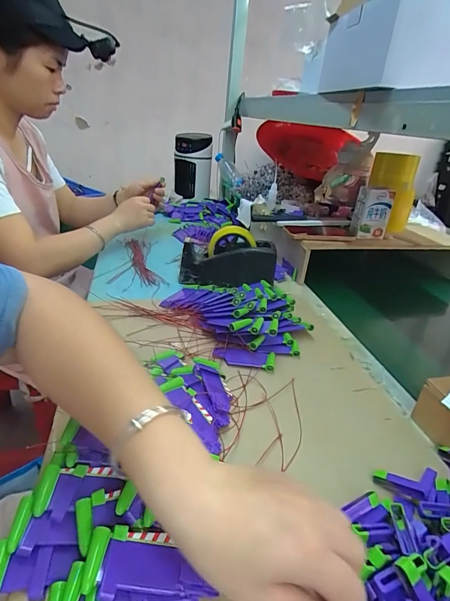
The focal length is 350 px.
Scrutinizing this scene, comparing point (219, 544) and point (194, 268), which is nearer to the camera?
point (219, 544)

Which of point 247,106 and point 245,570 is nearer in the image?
point 245,570

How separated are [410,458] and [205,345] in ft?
0.953

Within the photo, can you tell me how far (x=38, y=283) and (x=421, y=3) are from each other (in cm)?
54.4

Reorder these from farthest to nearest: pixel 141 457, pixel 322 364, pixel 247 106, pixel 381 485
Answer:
pixel 247 106 → pixel 322 364 → pixel 381 485 → pixel 141 457

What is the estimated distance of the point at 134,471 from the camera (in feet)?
0.727

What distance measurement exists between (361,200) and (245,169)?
466mm

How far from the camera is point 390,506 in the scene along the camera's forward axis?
0.308 meters

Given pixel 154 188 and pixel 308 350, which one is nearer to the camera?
pixel 308 350

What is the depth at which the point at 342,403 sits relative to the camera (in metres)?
0.450

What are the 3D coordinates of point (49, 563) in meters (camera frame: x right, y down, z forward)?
(-0.129, 0.193, 0.255)

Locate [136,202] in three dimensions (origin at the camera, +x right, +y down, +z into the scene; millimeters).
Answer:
(-198, -220, 780)

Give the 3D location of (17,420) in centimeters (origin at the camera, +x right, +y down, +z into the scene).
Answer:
(-74.7, 43.3, 125.1)

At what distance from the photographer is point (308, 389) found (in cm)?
46.7

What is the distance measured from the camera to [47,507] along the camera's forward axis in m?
0.276

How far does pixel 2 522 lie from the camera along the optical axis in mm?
402

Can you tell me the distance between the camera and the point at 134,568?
9.44 inches

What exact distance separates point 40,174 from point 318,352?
721 millimetres

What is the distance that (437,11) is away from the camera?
0.442m

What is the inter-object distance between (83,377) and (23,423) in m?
1.213

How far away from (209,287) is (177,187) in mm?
707

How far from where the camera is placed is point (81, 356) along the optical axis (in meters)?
0.277

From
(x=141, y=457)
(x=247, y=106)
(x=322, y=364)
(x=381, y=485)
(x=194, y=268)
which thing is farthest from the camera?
(x=247, y=106)
